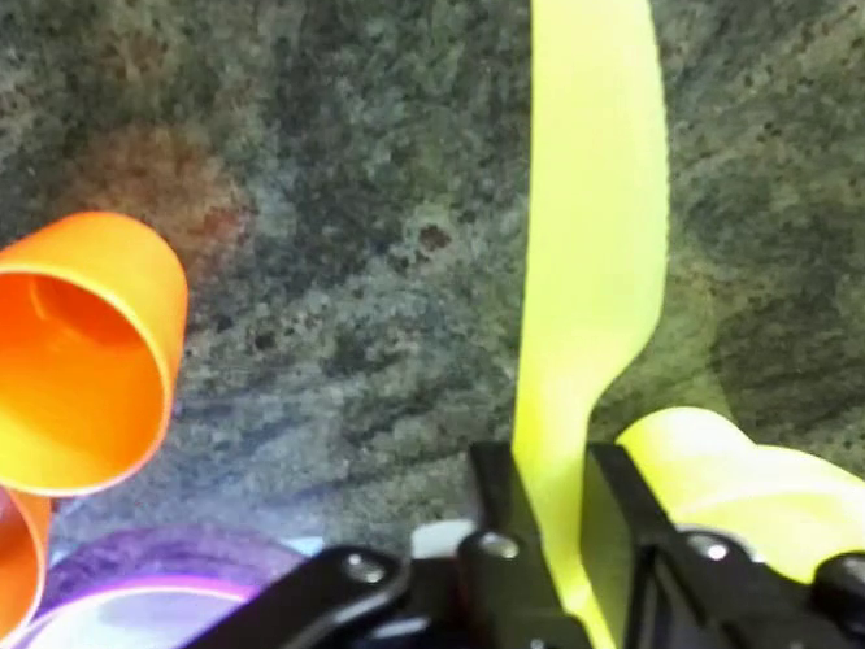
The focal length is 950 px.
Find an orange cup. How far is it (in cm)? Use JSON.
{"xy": [48, 332], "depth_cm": 35.1}
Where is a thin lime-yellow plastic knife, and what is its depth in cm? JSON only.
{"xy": [598, 231], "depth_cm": 15.2}
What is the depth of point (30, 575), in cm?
38.3
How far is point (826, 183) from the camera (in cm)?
33.2
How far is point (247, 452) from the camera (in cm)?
38.9
